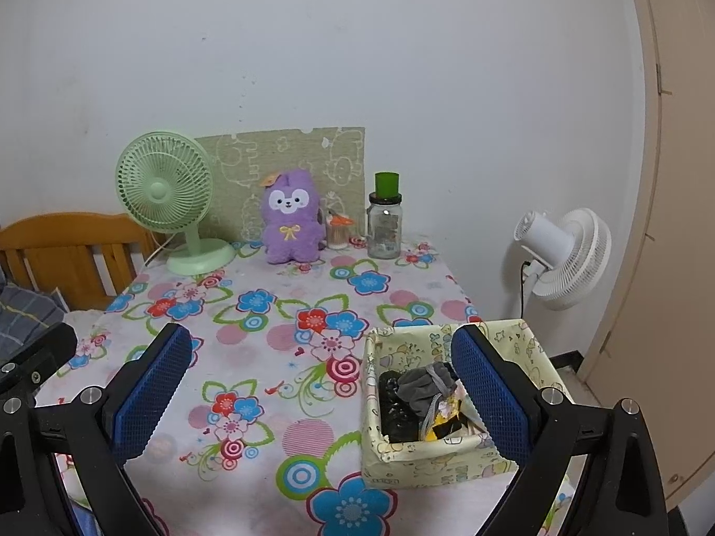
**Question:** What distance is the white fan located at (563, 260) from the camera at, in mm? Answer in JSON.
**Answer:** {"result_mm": 658}

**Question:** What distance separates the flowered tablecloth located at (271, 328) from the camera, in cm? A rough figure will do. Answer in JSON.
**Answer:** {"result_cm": 51}

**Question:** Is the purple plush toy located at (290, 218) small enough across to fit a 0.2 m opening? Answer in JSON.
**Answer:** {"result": true}

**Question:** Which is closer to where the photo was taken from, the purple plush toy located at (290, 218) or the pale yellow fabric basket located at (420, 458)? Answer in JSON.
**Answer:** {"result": "pale yellow fabric basket"}

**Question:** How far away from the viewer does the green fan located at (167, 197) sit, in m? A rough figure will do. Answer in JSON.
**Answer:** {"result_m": 0.58}

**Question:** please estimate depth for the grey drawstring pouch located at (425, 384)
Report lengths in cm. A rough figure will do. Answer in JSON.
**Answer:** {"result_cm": 29}

